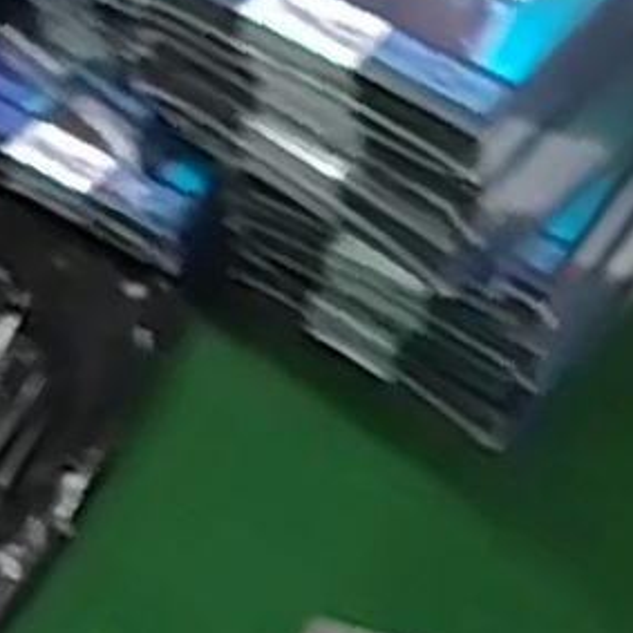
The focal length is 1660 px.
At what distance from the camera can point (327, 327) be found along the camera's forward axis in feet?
1.527

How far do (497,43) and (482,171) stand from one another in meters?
0.029

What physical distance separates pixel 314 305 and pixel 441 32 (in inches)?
5.12

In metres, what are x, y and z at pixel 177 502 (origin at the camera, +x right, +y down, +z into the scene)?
(-0.035, 0.047, 0.425)

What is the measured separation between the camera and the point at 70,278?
0.468 meters

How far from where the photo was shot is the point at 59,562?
1.358 feet

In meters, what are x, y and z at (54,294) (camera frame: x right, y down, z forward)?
(-0.072, -0.006, 0.463)

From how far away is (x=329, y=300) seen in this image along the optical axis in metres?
0.462

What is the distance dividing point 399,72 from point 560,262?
0.081 meters

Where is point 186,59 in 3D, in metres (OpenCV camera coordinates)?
(-0.030, -0.061, 0.392)

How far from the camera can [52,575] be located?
411 mm

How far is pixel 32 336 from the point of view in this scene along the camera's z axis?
1.483 feet

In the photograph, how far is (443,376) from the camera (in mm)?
437

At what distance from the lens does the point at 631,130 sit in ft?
1.323

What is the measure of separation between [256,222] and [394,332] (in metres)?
0.049

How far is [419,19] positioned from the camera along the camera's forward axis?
352 millimetres
